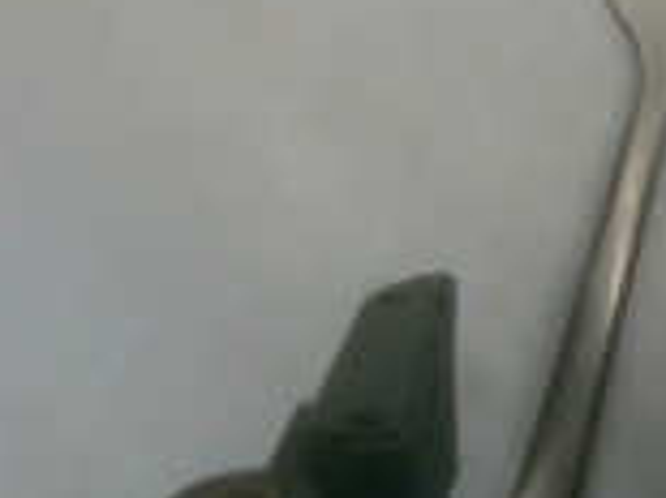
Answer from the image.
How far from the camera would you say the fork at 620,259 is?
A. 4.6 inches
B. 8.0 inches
A.
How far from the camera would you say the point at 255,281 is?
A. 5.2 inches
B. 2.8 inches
A.
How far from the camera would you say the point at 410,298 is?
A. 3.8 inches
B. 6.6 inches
A.
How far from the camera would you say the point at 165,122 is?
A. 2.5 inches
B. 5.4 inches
B.
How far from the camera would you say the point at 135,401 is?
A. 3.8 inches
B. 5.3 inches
B.
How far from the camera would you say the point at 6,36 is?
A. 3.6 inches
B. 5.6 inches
B.
